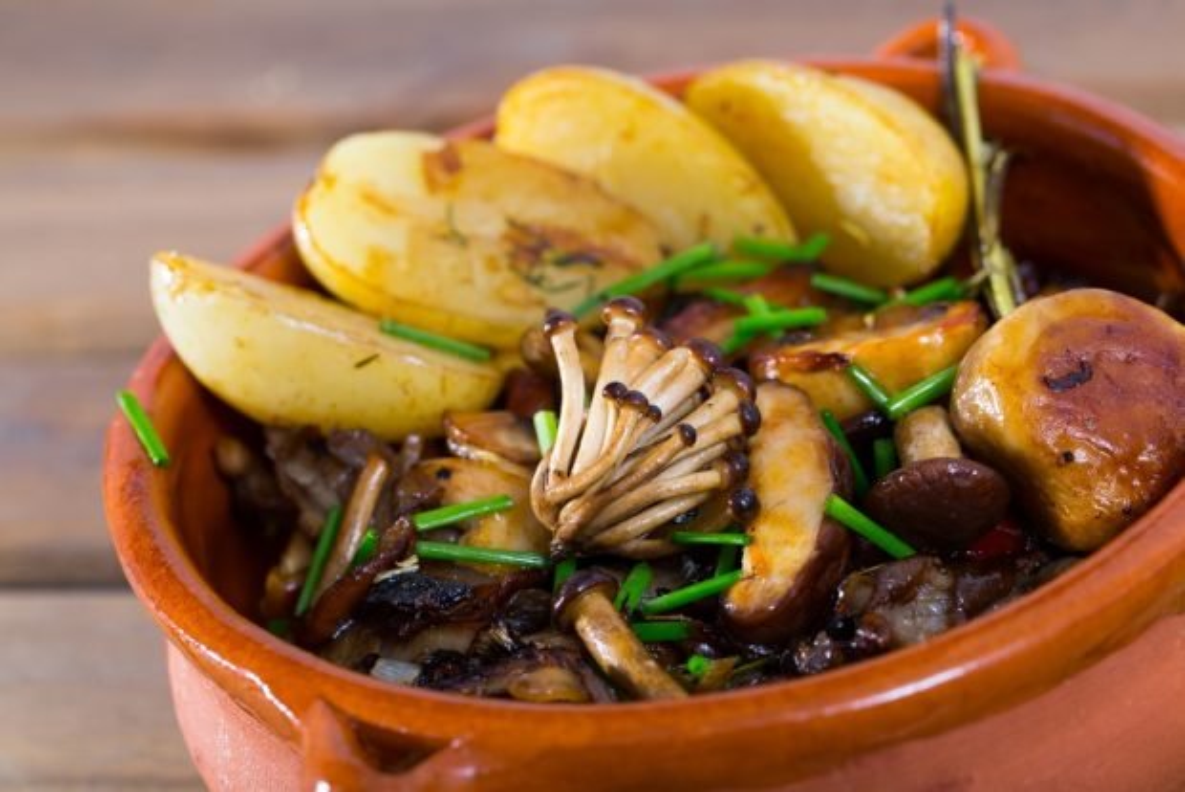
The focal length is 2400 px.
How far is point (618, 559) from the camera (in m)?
0.364
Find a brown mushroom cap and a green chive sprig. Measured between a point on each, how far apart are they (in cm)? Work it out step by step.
Brown mushroom cap: pixel (939, 502), depth ≈ 34.2 cm
Green chive sprig: pixel (650, 276), depth ≈ 41.7 cm
Difference in the image plane ≈ 5.3 cm
Depth difference = 41.7 − 34.2 = 7.5 cm
Total distance = √(difference in the image plane² + depth difference²) = √(5.3² + 7.5²) = 9.2 cm
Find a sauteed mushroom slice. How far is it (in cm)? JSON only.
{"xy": [788, 523], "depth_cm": 34.4}
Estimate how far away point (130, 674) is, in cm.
46.5
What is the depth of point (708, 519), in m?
0.358
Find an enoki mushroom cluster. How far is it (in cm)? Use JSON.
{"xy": [641, 437], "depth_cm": 35.1}
